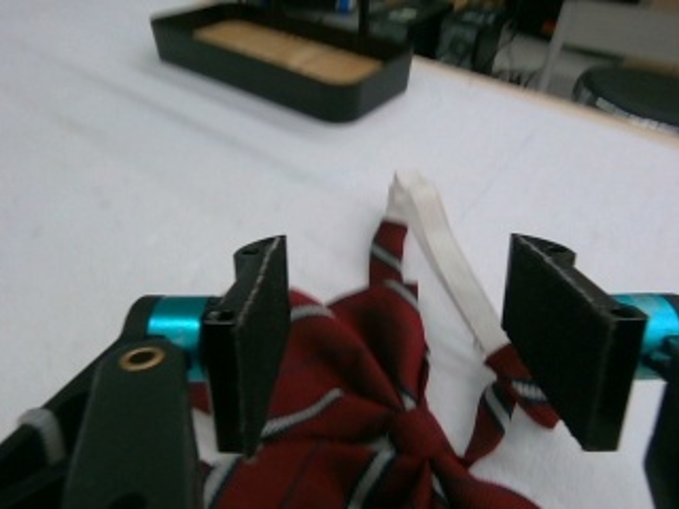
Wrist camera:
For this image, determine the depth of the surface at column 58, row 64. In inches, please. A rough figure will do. Around 15in.
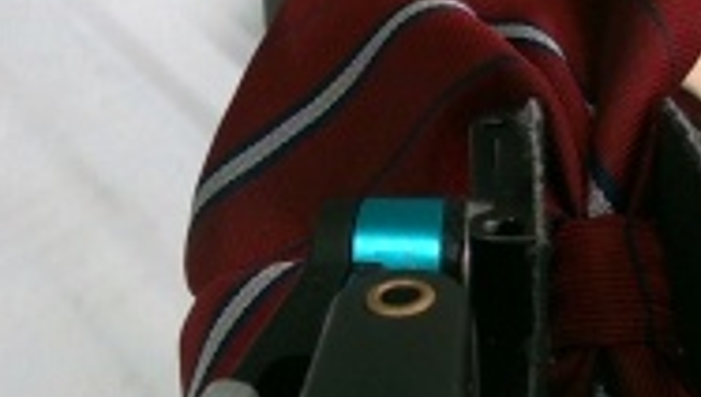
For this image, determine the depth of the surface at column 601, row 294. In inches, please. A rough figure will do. Around 4in.
